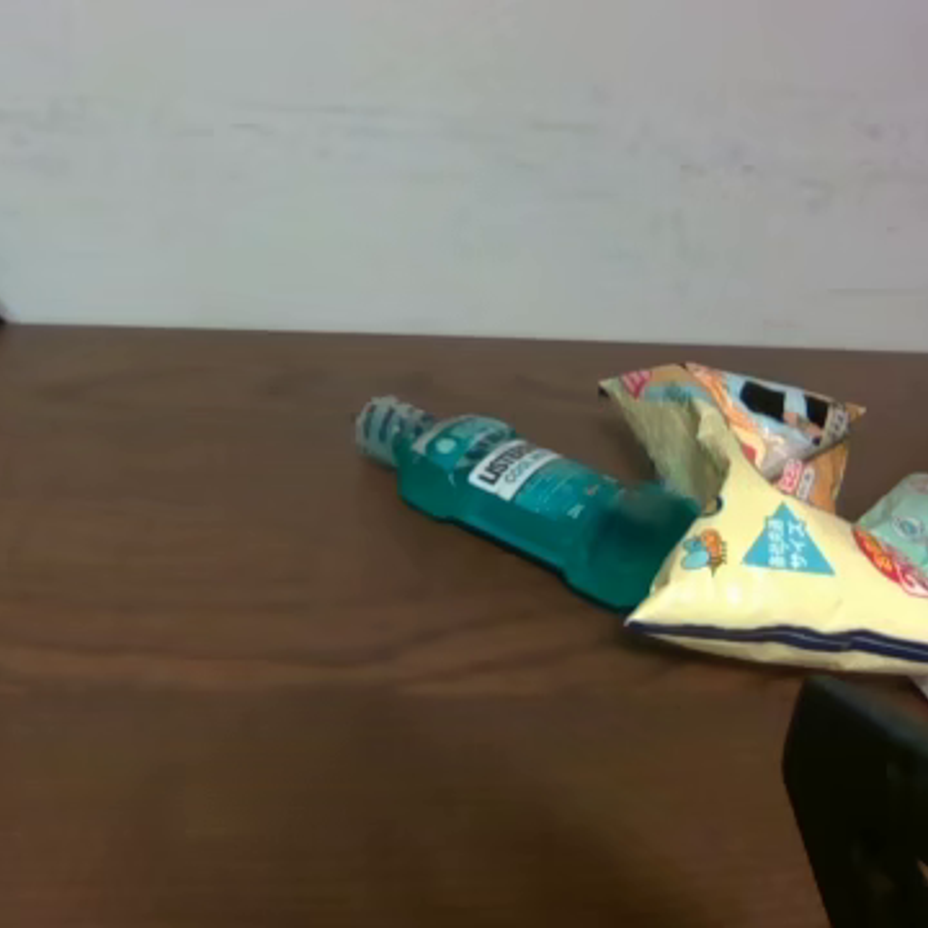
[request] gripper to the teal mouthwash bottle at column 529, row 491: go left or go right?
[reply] Right, judging by the image.
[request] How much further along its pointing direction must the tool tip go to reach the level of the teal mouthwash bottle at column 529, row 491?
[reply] I'd say 27.8 cm.
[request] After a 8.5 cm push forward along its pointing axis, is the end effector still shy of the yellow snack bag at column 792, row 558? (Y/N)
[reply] Y.
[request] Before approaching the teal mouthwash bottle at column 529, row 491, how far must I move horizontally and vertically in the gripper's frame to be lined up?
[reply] Move the gripper 8.5 cm to the right and 10.4 cm down.
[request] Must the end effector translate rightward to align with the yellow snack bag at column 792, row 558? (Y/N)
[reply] Y.
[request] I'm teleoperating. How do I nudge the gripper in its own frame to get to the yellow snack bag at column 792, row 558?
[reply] The fingertips will meet the yellow snack bag at column 792, row 558 after a gripper-frame move of 16.9 cm to the right, 9.4 cm down and 20.1 cm forward.
